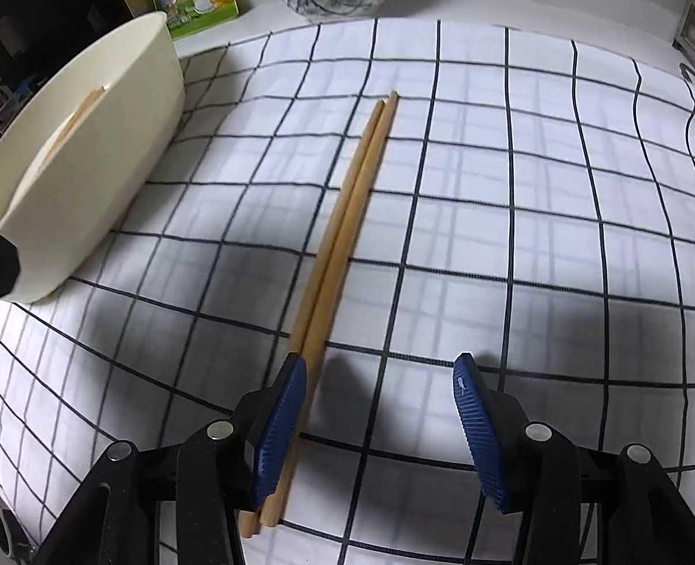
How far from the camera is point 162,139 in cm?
20.6

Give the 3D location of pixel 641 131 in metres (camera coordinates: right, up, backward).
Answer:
(0.189, 0.100, -0.154)

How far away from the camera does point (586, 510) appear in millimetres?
91

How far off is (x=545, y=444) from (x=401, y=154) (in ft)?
0.506

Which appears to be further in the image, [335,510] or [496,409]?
[335,510]

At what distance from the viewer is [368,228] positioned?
0.161 m

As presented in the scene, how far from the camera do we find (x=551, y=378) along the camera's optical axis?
0.118m

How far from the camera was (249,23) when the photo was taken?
0.317 m

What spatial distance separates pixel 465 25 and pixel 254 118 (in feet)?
0.516

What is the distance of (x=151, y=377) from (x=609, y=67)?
0.325m

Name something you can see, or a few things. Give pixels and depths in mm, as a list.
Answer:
- dark grid [550, 213]: 146 mm

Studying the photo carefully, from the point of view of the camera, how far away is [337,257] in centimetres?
15.3

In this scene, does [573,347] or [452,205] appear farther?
[452,205]

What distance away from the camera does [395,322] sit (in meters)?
0.141

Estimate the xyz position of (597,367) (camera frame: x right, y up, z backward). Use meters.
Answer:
(0.101, -0.035, -0.114)

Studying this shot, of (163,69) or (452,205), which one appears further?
(163,69)

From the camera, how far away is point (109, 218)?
0.187 metres

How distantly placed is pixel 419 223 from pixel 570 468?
0.122 metres
